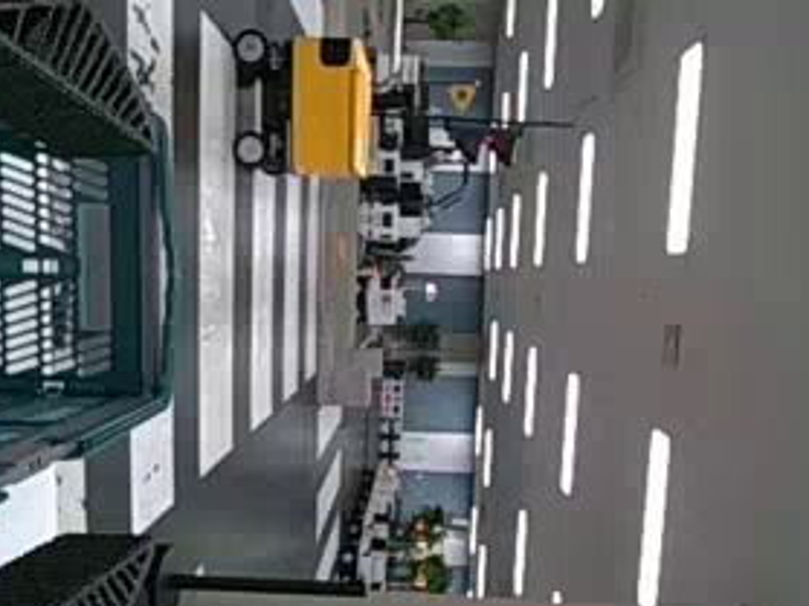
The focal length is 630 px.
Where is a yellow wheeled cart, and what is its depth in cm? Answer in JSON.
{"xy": [311, 71], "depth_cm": 336.7}
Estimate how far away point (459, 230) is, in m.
12.49
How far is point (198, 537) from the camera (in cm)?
314.9
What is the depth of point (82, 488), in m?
2.03
